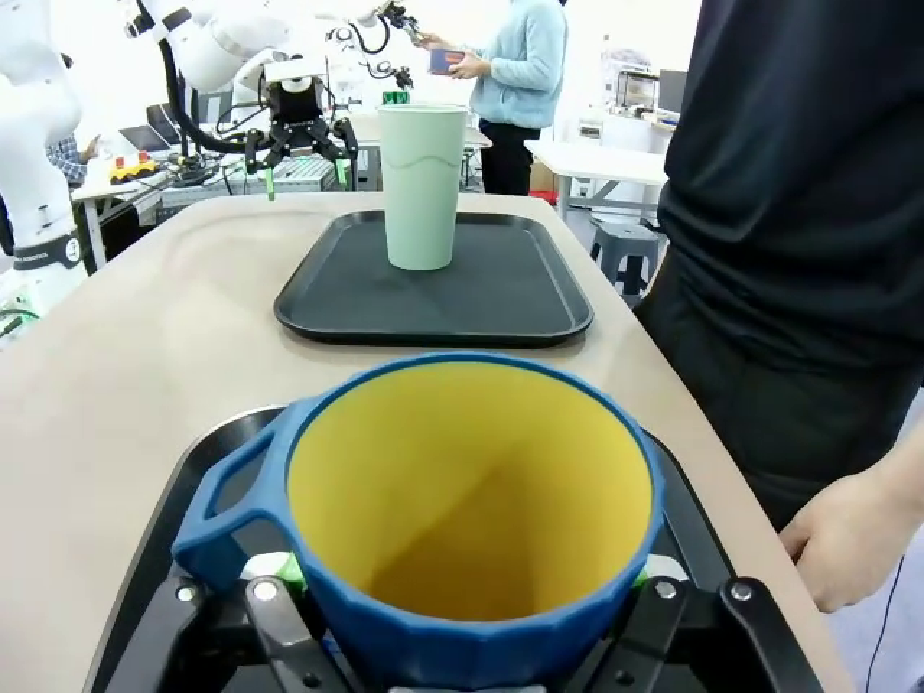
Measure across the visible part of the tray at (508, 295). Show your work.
True size ≈ 26.7 cm
Edge pixels: (293, 276), (577, 283)
Apparent size = √((577 - 293)² + (283 - 276)²) = 284 px
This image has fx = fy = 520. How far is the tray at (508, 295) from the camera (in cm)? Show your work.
Depth = focal length · true size / apparent size = 520 · 26.7 / 284 = 48.9 cm
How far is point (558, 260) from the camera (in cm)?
53.8
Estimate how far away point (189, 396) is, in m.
0.323
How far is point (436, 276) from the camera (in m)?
0.506
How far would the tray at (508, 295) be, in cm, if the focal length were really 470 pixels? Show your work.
Depth = focal length · true size / apparent size = 470 · 26.7 / 284 = 44.2 cm
